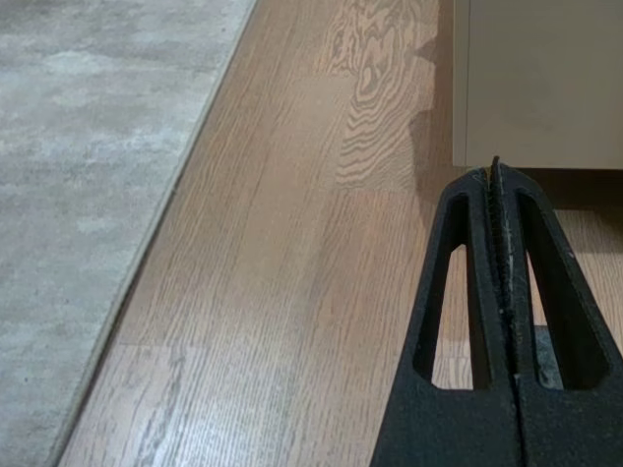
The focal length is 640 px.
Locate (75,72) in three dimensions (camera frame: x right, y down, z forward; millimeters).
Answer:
(-466, -329, 1384)

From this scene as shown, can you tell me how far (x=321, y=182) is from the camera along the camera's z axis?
1.093m

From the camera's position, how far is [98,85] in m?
1.343

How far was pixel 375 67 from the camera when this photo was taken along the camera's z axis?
1.283 metres

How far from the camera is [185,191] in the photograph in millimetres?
1126

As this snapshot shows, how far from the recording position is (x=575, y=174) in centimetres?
102.1

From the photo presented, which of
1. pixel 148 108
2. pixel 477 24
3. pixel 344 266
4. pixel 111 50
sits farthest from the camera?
pixel 111 50

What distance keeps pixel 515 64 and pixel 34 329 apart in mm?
755

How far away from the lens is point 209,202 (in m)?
1.100

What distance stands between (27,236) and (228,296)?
0.359 meters

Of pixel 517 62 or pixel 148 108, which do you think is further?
pixel 148 108

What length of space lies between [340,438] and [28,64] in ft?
3.480

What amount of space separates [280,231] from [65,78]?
63.7 centimetres

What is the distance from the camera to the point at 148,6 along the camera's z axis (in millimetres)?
1523

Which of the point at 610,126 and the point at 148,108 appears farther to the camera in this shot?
the point at 148,108

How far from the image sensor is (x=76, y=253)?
1064 mm

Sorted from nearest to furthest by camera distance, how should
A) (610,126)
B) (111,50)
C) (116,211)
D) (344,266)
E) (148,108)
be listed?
1. (610,126)
2. (344,266)
3. (116,211)
4. (148,108)
5. (111,50)

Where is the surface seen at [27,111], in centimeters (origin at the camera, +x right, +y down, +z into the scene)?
(-52.8, -23.5, 131.9)

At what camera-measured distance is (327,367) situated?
868 mm

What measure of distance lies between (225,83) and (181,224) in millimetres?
369

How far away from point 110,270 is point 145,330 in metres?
0.127

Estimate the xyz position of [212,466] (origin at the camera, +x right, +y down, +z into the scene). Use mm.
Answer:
(-115, 281, 812)

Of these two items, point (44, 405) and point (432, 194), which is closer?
point (44, 405)
